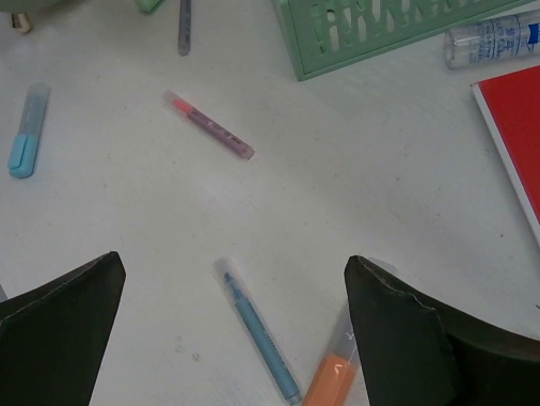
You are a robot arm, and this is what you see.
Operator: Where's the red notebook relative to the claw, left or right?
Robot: right
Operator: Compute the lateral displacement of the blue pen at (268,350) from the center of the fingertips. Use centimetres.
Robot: 1.8 right
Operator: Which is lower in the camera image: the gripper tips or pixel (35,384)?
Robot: pixel (35,384)
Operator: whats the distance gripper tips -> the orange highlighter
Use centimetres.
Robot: 15.9
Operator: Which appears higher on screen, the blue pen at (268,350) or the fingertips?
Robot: the fingertips
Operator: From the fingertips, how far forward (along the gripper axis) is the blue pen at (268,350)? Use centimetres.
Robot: 3.2
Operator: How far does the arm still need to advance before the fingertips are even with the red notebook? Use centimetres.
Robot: 16.8
